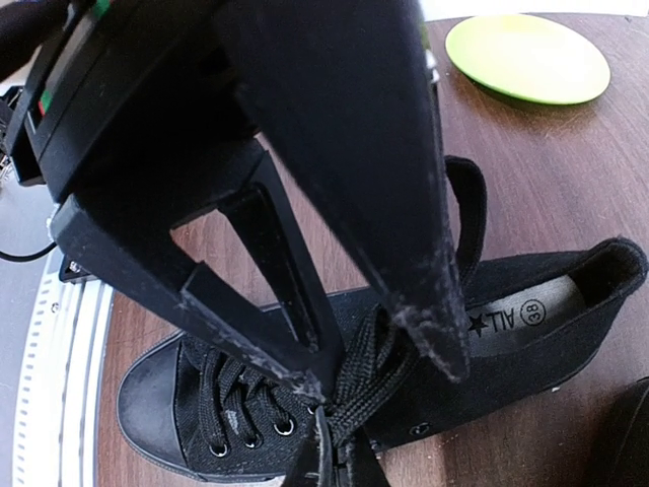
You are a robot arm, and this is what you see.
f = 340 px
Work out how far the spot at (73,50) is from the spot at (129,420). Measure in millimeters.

163

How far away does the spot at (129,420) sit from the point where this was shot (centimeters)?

13.4

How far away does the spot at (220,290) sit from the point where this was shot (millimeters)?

66

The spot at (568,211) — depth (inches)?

7.0

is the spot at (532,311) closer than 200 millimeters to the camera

yes

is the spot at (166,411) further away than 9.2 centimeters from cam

yes

